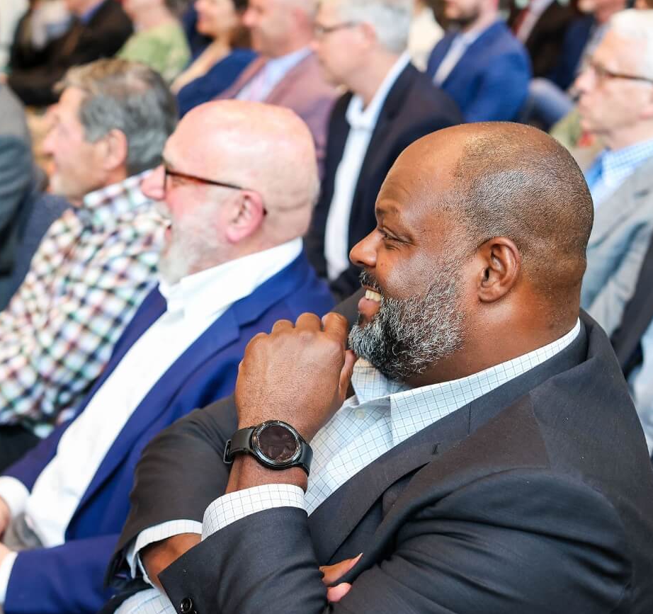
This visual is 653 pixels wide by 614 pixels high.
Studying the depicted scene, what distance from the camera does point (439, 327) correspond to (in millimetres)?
1180

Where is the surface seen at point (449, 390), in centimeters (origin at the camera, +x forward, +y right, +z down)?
(120, 16, 11)

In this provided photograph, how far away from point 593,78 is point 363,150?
2.85 feet

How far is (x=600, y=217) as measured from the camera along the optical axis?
2.34 meters

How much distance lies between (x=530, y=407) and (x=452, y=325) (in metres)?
0.16

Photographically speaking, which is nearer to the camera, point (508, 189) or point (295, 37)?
point (508, 189)

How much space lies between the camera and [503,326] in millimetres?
1167

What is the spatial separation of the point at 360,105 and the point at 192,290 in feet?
6.01

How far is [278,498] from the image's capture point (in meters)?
1.11

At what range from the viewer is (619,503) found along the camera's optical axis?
3.35 ft

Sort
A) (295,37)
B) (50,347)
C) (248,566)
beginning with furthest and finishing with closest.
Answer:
(295,37), (50,347), (248,566)

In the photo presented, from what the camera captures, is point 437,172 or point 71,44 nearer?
point 437,172

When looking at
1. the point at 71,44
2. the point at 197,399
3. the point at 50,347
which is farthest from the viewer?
the point at 71,44

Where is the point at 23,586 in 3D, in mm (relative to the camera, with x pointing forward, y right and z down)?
(1584, -510, 470)

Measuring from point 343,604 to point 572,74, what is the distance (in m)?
4.87

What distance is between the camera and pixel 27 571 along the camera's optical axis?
1.59 m

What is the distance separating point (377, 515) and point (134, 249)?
1.08m

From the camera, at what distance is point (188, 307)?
1.77 metres

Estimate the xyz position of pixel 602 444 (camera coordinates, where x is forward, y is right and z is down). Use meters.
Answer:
(1.08, 0.32, 0.16)

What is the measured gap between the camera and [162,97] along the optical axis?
239 cm

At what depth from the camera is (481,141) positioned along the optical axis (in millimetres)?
1173

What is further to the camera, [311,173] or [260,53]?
[260,53]

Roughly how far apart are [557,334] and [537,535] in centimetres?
29
